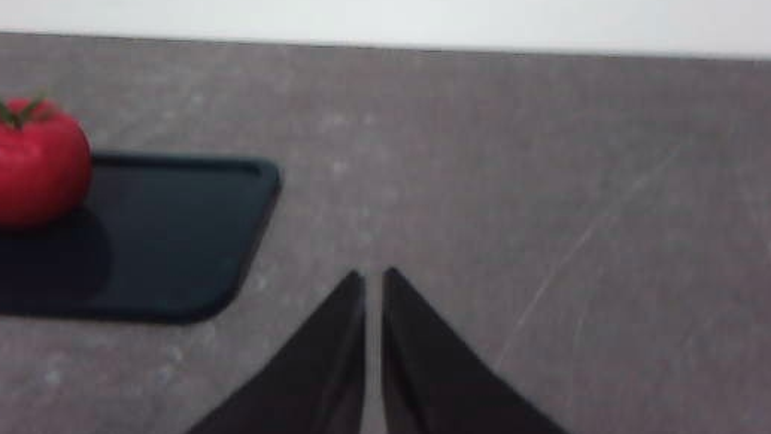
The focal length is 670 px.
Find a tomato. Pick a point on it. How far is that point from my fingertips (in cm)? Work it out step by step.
Where the fingertips would meet: pixel (375, 292), depth: about 12.3 cm
Tomato: pixel (18, 158), depth: about 37.1 cm
Ahead = object depth - fingertip depth = 37.1 - 12.3 = 24.8 cm
Right of the fingertips: about -19.3 cm
Down from the fingertips: about -1.4 cm
Total distance = sqrt(ahead^2 + right^2 + down^2) = sqrt(24.8^2 + (-19.3)^2 + (-1.4)^2) = 31.5 cm
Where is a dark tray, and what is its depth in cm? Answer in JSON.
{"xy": [160, 243], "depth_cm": 39.1}
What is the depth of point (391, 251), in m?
0.39
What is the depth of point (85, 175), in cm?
40.6
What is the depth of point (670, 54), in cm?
70.8
